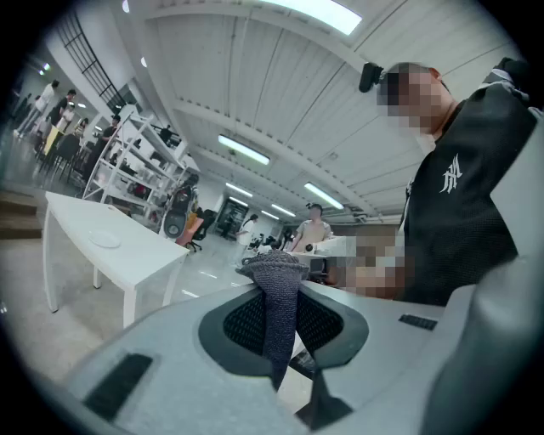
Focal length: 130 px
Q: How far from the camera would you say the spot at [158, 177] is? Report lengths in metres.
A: 2.33 m
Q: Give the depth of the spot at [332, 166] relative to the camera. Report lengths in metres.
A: 2.67 m
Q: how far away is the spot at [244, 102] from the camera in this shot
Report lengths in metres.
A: 1.84 m
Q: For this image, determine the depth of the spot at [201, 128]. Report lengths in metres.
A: 2.97 m
